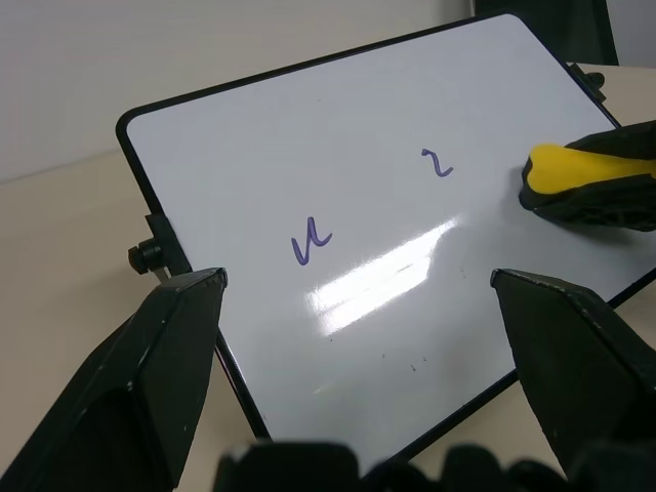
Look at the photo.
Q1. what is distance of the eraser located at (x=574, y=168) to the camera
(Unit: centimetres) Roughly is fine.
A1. 20 cm

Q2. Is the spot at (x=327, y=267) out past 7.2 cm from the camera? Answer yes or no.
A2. yes

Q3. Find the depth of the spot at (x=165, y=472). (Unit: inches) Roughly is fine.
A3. 3 in

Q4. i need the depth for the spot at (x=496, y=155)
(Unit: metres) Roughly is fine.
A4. 0.22 m

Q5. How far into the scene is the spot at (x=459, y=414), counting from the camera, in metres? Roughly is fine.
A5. 0.16 m

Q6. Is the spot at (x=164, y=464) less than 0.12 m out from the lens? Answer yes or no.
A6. yes

